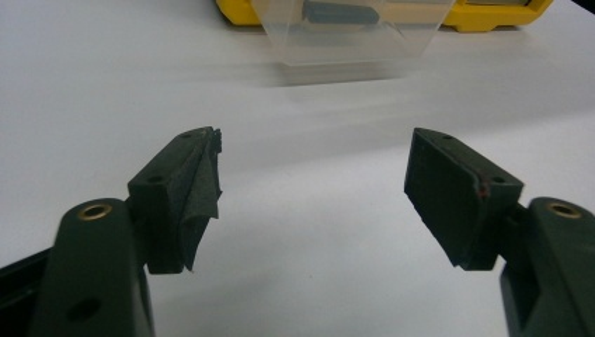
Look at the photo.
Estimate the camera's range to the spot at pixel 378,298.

Looks like 5.3 inches.

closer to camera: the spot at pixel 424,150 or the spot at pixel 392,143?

The spot at pixel 424,150 is closer to the camera.

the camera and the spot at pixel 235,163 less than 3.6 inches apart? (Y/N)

N

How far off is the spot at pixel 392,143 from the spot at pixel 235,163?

Roughly 4.1 inches.

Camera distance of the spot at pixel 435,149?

Estimated at 3.7 inches.

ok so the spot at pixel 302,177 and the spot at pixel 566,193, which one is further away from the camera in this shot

That's the spot at pixel 566,193.

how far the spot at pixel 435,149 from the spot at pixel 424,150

Close to 0.2 inches.

